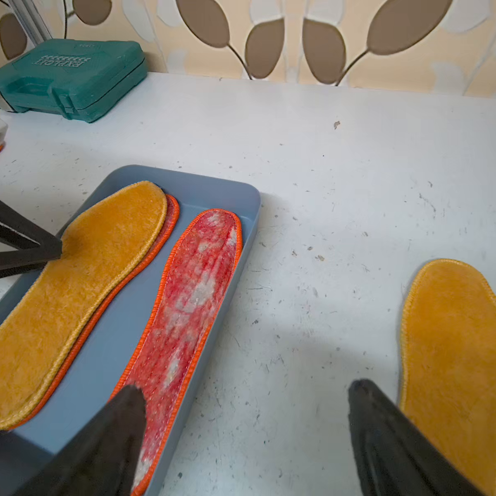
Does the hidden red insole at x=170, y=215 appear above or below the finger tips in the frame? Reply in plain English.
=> The hidden red insole at x=170, y=215 appears above the finger tips in the frame.
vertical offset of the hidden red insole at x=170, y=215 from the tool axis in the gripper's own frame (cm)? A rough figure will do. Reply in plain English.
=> The up/down offset of the hidden red insole at x=170, y=215 from the tool axis, in gripper coordinates, is 3 centimeters down.
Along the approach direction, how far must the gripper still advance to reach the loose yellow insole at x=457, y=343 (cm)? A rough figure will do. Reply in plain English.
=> For the fingertips to be even with the loose yellow insole at x=457, y=343, the arm must advance 10 centimeters.
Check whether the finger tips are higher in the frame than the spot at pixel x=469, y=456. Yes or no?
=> Yes.
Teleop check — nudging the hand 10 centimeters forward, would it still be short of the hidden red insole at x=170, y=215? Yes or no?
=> yes
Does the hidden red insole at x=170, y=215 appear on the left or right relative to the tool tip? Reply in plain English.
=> To reach the hidden red insole at x=170, y=215, the hand has to go left.
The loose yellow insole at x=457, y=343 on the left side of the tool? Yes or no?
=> no
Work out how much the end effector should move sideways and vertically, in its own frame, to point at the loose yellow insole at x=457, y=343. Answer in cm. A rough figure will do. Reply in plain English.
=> The in-plane displacement from the gripper axis to the loose yellow insole at x=457, y=343 amounts to 16 centimeters right and 7 centimeters down.
